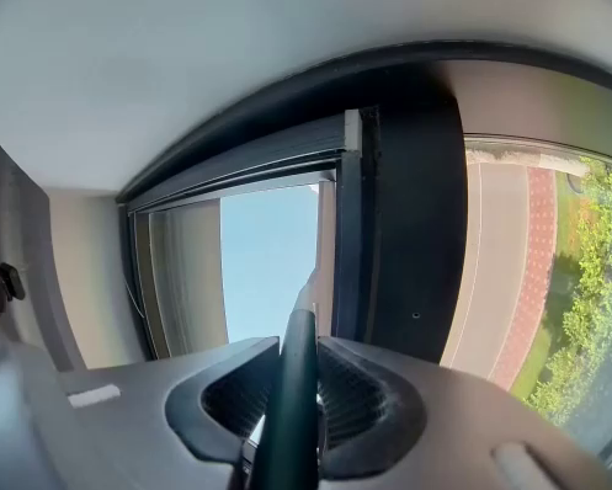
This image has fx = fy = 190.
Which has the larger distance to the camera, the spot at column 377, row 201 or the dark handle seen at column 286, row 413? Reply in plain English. The spot at column 377, row 201 is deeper.
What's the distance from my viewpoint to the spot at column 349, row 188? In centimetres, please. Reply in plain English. It's 12.9 centimeters away.
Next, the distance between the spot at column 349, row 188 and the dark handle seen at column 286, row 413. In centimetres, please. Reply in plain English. Best guess: 14.1 centimeters.
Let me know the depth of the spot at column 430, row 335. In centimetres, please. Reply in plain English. It's 13.1 centimeters away.
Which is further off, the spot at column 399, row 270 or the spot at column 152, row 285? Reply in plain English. My answer is the spot at column 152, row 285.
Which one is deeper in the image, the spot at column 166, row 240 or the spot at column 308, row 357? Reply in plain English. It would be the spot at column 166, row 240.
